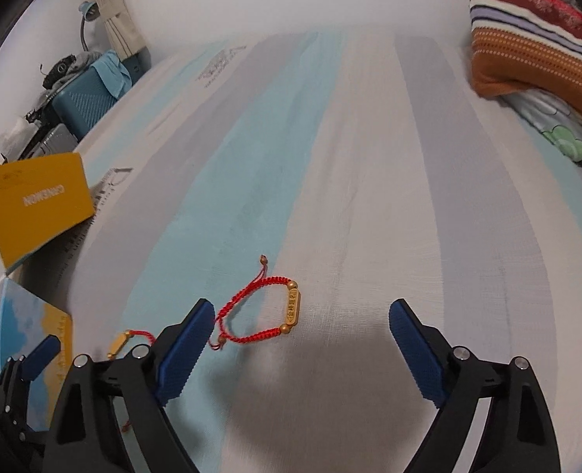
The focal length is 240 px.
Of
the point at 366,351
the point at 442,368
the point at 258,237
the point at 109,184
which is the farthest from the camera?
the point at 109,184

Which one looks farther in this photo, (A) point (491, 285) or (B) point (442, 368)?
(A) point (491, 285)

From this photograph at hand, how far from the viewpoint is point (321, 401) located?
13.9 cm

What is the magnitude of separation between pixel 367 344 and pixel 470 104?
1.638ft

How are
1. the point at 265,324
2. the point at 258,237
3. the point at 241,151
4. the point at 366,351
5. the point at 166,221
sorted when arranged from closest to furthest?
the point at 366,351, the point at 265,324, the point at 258,237, the point at 166,221, the point at 241,151

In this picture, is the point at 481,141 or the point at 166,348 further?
the point at 481,141

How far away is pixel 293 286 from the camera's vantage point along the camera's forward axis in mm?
190

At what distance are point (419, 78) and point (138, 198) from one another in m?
0.59

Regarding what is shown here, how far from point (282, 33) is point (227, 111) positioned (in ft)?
1.80

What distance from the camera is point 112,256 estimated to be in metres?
0.25

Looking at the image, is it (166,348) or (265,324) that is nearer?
(166,348)

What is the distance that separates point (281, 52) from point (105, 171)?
554 mm

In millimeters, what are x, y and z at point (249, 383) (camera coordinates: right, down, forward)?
(-33, 109, 153)

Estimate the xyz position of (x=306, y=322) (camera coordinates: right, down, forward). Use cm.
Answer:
(1.1, 6.6, 17.5)

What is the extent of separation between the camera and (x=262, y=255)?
0.703 feet

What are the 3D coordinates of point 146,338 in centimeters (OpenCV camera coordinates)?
(-13.6, 9.5, 18.1)

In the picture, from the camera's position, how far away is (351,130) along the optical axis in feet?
1.02

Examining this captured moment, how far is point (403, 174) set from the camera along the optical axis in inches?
9.84

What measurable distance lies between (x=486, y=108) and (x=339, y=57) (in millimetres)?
374

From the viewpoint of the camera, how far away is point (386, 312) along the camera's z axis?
16.9 cm

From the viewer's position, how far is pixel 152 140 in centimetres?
41.1

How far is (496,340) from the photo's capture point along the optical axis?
130mm

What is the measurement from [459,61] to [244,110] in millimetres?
629
